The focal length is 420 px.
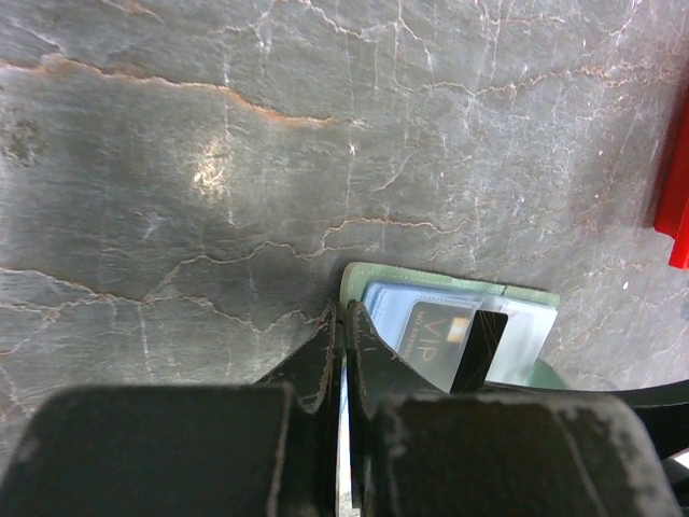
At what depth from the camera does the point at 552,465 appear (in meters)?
0.03

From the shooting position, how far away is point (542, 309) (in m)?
0.23

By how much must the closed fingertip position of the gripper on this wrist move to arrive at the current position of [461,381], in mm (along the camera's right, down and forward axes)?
(53, 37, 46)

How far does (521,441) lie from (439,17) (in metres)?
0.14

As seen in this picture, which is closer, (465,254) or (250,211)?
(250,211)

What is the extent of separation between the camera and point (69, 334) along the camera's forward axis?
0.11 metres

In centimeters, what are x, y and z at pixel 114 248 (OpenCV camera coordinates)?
(-5.9, -0.3, 10.4)

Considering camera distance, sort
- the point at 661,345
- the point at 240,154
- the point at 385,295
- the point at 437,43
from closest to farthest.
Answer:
the point at 240,154
the point at 437,43
the point at 385,295
the point at 661,345

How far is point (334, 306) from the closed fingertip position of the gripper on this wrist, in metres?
0.005

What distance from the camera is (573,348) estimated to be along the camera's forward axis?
294 mm

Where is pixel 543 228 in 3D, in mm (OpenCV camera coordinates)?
(98, -16, 215)

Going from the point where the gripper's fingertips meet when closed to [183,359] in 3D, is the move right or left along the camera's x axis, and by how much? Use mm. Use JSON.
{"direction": "left", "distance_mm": 48}

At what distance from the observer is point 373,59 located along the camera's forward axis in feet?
0.41

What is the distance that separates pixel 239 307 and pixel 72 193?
0.06m

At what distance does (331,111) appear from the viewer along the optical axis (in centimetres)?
12.5

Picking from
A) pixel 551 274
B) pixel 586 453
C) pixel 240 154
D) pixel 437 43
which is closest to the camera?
pixel 586 453

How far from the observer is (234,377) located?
0.14m

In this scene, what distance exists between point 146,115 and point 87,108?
12 millimetres

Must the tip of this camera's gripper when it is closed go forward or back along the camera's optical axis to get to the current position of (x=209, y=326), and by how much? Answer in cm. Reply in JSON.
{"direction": "back", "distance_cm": 2.2}

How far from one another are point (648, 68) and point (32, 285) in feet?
0.92

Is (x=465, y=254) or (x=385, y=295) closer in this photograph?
(x=385, y=295)

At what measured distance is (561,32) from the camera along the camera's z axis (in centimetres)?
17.0

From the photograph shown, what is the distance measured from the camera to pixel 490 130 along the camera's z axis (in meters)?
0.17

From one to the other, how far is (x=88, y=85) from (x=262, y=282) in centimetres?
6.8

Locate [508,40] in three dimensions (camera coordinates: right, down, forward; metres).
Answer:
(0.058, -0.081, 0.155)

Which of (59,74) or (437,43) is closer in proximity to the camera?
(59,74)

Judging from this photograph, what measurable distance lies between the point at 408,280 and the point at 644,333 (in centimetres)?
32.6
